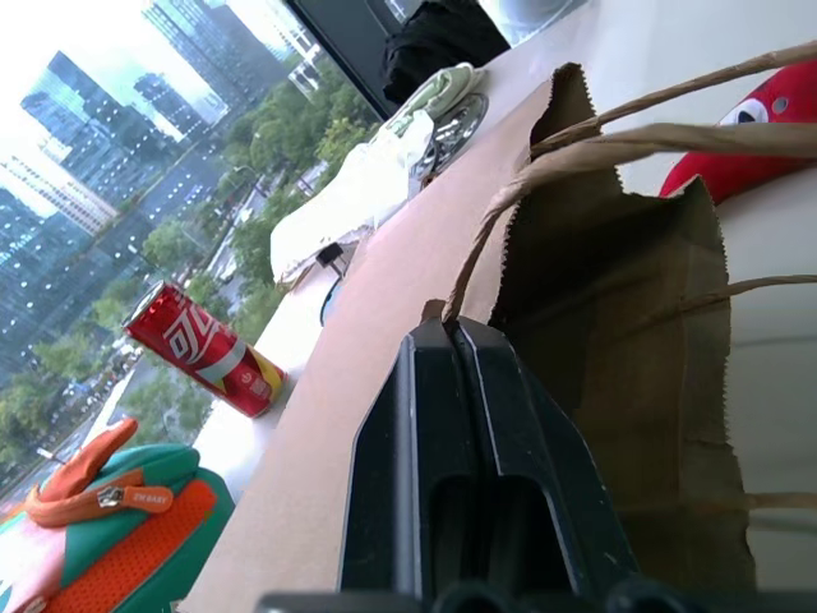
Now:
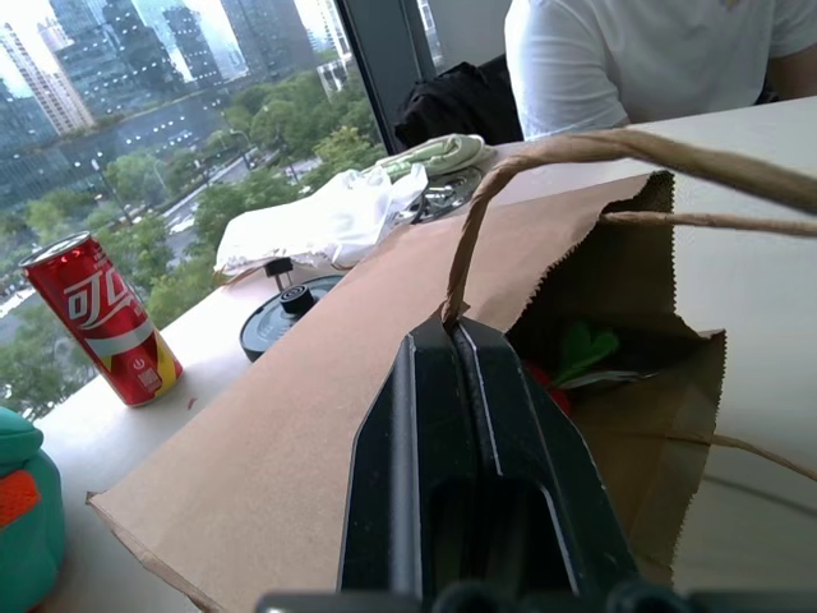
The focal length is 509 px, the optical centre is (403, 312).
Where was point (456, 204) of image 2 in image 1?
[467, 135]
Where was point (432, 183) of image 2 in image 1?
[437, 124]
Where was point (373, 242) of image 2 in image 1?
[406, 194]
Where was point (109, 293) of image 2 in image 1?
[199, 325]
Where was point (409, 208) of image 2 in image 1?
[425, 156]
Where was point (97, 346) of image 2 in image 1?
[207, 374]
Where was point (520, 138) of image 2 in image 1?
[506, 48]
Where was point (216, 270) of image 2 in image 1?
[276, 281]
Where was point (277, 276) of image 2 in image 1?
[332, 263]
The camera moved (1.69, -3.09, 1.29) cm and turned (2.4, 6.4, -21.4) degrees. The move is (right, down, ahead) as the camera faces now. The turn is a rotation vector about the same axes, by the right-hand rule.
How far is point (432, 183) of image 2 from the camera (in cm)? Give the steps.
Same point in image 1: (437, 124)
Lens distortion: small
With the camera's turn undone = (437, 124) rotated by (-2.4, -6.4, 21.4) degrees = (442, 163)
Shift in y = 163 - 183 = -20 px
Pixels from centre = 163 - 312 = -149 px
Depth = (focal length · move down - pixels from centre · move ahead) / shift = (509 · (-3.09) - (-149) · 1.29) / (-20) = (-1572.81 - (-192.21)) / (-20) = -1380.6 / (-20) = 69.0 cm
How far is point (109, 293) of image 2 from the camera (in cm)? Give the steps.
Same point in image 1: (199, 325)
Lens distortion: small
With the camera's turn undone = (199, 325) rotated by (-2.4, -6.4, 21.4) degrees = (137, 257)
Shift in y = 257 - 293 = -36 px
Pixels from centre = 257 - 312 = -55 px
Depth = (focal length · move down - pixels from centre · move ahead) / shift = (509 · (-3.09) - (-55) · 1.29) / (-36) = (-1572.81 - (-70.95)) / (-36) = -1501.86 / (-36) = 41.7 cm
